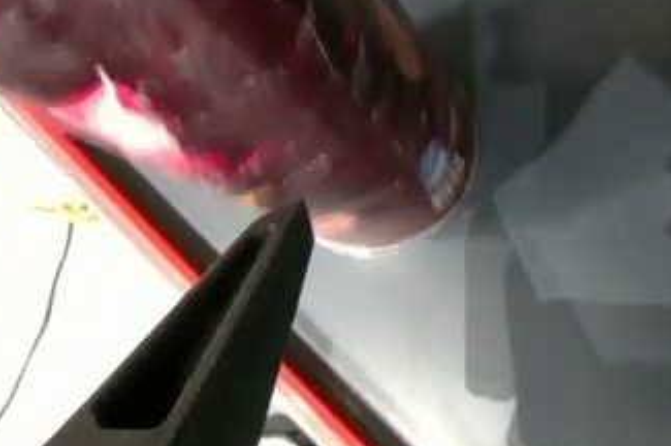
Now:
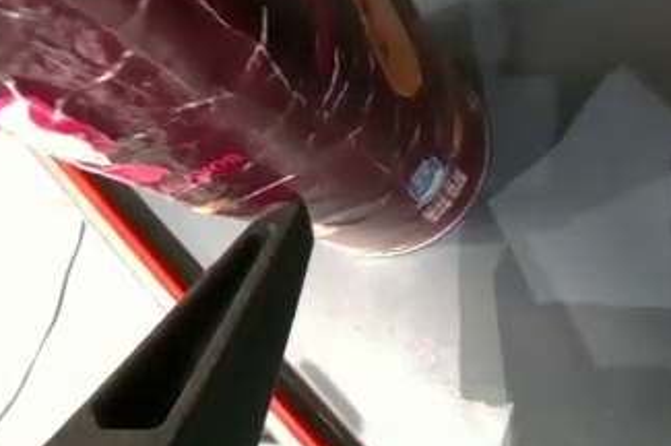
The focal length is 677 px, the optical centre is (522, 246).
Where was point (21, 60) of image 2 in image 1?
moved
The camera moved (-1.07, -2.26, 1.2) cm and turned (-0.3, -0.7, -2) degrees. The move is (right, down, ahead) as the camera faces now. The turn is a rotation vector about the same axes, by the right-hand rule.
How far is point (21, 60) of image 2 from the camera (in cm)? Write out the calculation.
In image 1: it moved, so can't triangulate
Estimated depth ~ 7.5 cm
